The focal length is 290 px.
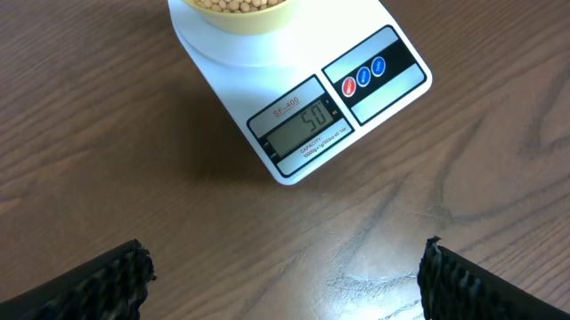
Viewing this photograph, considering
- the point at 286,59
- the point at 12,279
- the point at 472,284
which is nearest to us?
the point at 472,284

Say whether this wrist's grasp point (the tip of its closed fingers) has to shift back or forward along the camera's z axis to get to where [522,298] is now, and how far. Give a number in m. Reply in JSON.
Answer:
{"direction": "back", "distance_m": 0.033}

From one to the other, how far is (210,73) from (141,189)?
4.56 inches

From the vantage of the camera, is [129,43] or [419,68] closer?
[419,68]

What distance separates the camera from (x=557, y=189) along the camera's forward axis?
0.228 metres

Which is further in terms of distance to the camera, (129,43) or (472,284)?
(129,43)

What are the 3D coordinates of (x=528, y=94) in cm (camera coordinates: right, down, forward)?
(20.1, -5.5, 23.8)

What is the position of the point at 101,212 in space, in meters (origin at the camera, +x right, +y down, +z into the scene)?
(-0.161, 0.044, 0.247)

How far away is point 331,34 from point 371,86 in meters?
0.053

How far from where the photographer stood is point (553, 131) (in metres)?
0.234

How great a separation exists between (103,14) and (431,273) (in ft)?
1.091

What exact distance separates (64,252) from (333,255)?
0.747 feet

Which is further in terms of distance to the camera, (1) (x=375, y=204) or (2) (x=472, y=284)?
(1) (x=375, y=204)

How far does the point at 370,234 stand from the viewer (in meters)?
0.232

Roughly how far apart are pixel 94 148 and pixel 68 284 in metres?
0.229

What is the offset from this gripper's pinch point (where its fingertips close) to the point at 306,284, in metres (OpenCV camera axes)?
(0.016, 0.065, 0.135)

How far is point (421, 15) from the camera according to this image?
0.827 feet

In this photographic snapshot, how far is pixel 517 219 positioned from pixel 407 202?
8.7cm

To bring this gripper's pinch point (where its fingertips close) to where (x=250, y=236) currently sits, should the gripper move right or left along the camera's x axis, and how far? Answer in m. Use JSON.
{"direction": "left", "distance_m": 0.029}

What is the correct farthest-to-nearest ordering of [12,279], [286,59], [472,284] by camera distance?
[12,279] > [286,59] > [472,284]

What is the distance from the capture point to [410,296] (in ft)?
0.738

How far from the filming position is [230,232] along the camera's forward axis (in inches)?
9.41

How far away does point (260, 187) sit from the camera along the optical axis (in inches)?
9.53

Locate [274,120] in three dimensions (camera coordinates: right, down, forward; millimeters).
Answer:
(-10, -31, 227)

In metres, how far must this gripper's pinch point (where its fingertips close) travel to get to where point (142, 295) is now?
0.049

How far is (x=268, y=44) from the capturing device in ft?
0.717

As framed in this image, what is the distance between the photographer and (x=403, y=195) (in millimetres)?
234
